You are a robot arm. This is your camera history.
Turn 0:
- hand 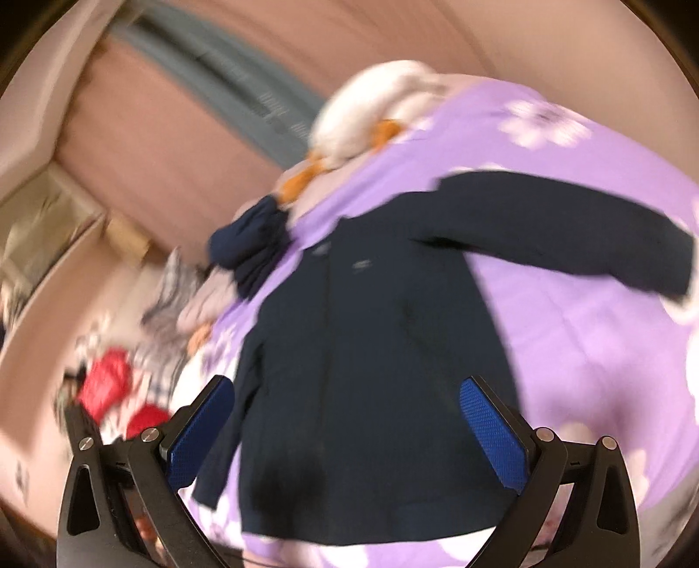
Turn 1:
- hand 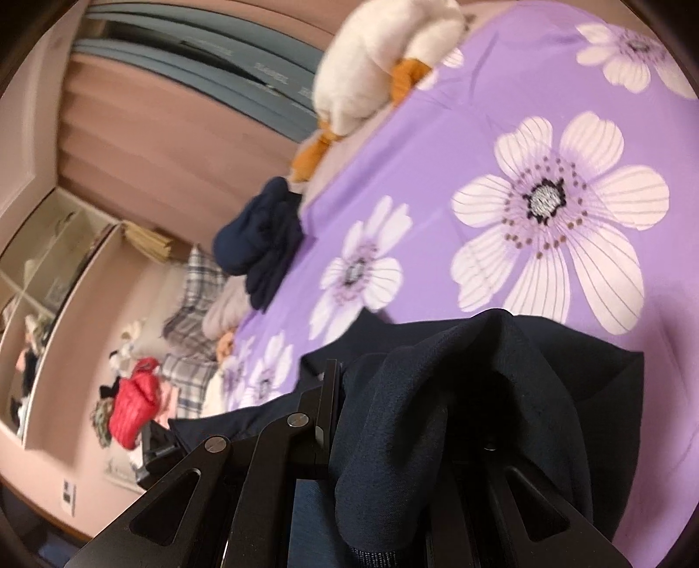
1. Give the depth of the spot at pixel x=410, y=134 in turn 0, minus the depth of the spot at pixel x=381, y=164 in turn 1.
0.159 m.
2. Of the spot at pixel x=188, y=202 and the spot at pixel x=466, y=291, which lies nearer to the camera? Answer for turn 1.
The spot at pixel x=466, y=291.
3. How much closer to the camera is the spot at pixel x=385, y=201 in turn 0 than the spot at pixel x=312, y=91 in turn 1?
0.363 m.
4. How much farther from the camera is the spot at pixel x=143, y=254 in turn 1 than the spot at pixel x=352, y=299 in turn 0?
1.075 m.
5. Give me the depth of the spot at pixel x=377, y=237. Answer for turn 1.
0.390 m.
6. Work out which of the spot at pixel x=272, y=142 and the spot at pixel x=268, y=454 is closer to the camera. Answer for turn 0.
The spot at pixel x=268, y=454.
